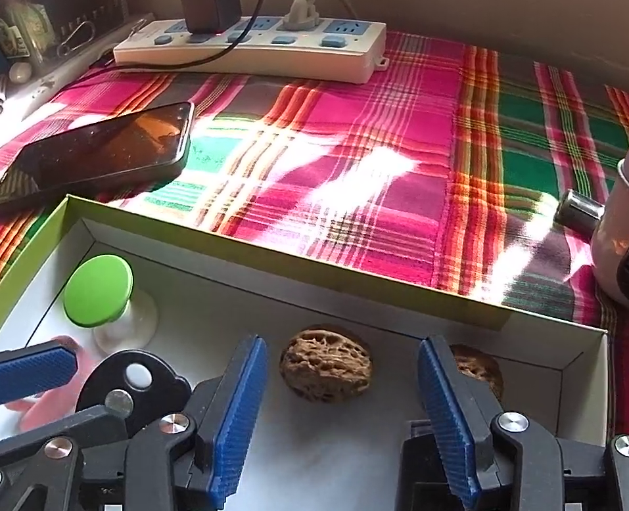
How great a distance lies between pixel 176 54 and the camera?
0.310 meters

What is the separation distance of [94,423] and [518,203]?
21.7cm

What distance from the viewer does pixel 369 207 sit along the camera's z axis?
20.0 centimetres

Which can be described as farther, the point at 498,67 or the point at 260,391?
the point at 498,67

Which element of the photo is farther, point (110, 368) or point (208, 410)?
point (110, 368)

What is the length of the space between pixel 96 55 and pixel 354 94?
1.153 ft

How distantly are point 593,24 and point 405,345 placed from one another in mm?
374

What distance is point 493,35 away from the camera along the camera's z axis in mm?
341

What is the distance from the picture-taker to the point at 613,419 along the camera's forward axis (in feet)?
0.408

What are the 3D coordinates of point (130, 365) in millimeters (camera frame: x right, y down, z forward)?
(-67, 40, 133)

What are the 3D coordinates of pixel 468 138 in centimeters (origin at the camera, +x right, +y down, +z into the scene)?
(9.8, -7.5, 23.8)

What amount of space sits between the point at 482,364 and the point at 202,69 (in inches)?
12.36

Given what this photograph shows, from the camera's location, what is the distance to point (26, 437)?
83 mm

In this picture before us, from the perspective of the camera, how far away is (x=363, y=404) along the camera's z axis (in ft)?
0.464

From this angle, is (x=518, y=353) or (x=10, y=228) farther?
(x=10, y=228)

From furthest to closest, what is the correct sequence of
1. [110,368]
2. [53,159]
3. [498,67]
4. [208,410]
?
[498,67], [53,159], [110,368], [208,410]

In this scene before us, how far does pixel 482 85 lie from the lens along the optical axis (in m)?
0.281

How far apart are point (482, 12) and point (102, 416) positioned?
437 mm

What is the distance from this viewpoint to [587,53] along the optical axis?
30.3cm

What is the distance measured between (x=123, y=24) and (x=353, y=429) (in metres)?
0.571

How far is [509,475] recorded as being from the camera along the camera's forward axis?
6.3 cm

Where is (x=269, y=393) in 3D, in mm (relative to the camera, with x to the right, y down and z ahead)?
(-18, 52, 147)

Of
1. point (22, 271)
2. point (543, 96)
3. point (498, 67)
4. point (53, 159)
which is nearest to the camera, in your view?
point (22, 271)
